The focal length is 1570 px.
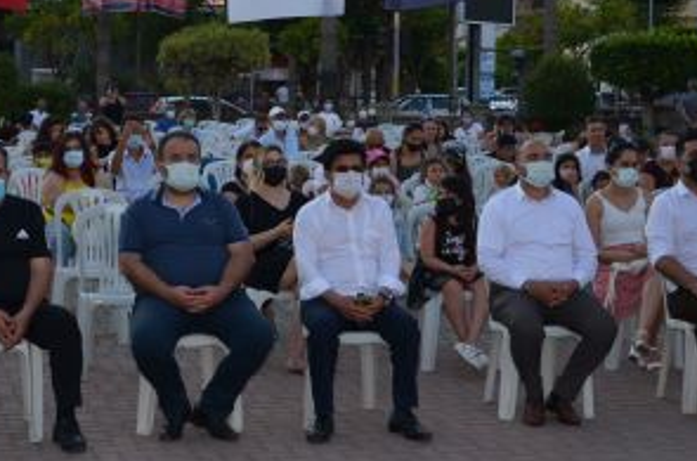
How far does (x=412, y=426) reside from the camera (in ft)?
26.7

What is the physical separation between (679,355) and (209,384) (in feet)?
12.3

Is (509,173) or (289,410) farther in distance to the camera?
(509,173)

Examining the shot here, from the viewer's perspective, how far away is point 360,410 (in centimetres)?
884

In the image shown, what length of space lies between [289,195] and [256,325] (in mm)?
2301

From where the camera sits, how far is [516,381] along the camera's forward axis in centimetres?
873

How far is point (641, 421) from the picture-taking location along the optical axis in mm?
8799

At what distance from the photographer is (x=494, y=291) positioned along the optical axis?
9067mm

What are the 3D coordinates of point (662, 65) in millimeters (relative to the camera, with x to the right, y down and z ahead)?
(8674, -4577, 43682)

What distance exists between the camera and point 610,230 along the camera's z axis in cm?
1051

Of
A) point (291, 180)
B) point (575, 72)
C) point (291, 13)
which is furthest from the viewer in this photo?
point (575, 72)

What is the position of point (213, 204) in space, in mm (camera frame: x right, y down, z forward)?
(-718, -138, 8362)

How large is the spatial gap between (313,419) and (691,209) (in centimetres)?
257

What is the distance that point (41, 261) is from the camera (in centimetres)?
775

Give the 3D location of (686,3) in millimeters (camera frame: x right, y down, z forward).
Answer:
(17125, -11516, 80102)

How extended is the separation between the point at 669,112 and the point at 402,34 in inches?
754

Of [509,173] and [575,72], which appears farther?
[575,72]

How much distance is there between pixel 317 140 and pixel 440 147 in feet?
16.7

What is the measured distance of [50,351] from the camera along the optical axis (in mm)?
7685

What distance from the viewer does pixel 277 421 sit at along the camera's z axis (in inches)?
336

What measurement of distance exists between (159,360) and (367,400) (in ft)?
5.02

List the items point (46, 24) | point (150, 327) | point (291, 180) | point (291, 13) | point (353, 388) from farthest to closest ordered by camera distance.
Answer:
point (46, 24), point (291, 13), point (291, 180), point (353, 388), point (150, 327)

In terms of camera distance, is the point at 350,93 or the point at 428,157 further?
the point at 350,93
